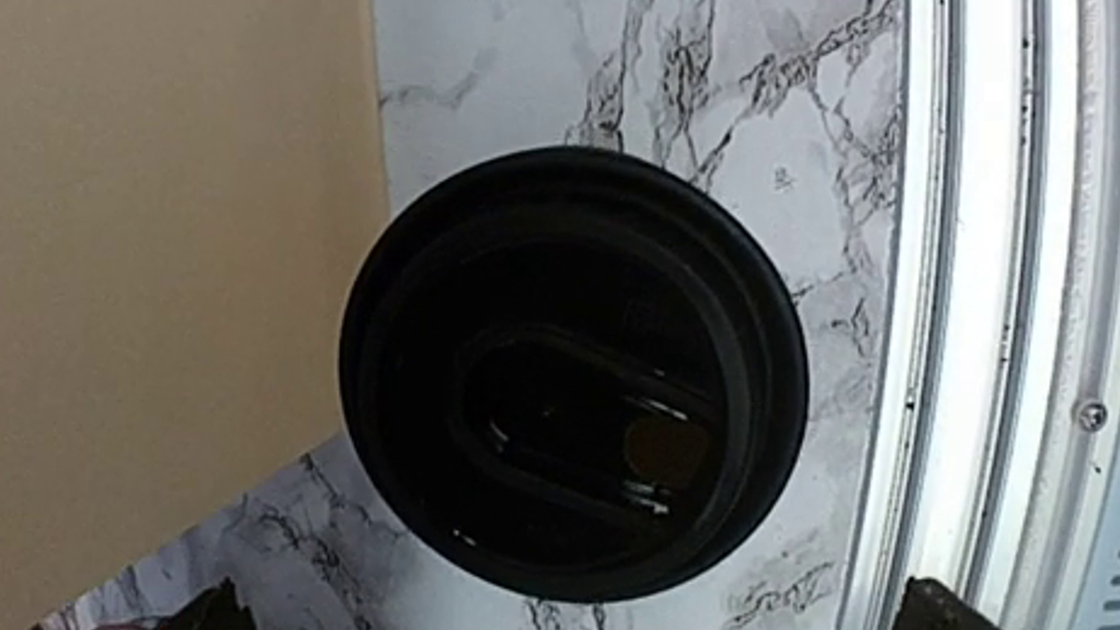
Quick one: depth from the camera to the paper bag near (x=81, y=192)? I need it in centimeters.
Roughly 13.6 cm

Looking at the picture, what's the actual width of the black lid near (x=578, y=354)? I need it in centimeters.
Roughly 8.4 cm

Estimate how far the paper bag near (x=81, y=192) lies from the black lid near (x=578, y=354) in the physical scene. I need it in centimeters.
Roughly 9.7 cm

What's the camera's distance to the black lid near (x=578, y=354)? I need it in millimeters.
Roughly 134 mm

